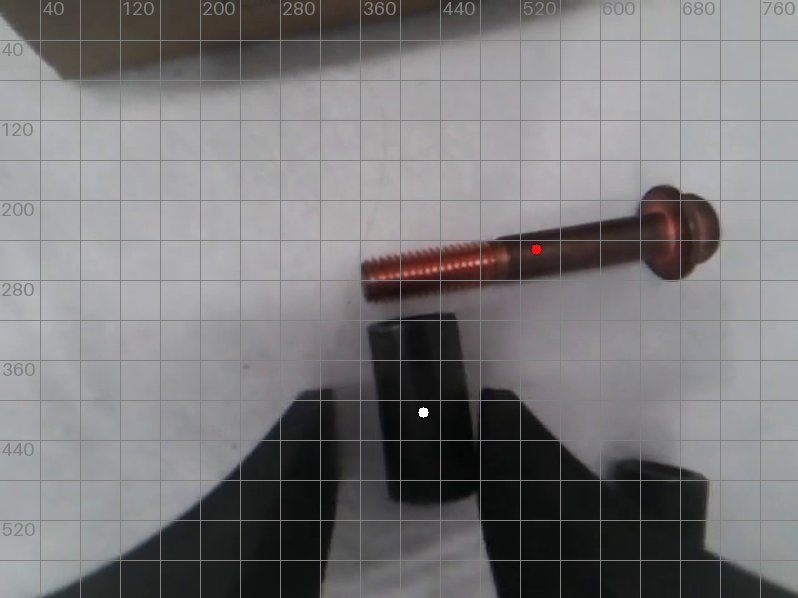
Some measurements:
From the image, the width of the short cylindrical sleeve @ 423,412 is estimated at 1.8cm.
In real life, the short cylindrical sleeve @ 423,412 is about 3.5cm long.
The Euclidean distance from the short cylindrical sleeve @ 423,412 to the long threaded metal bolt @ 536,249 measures 4.2cm.
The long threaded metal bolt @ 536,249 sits 13.1cm from the camera.
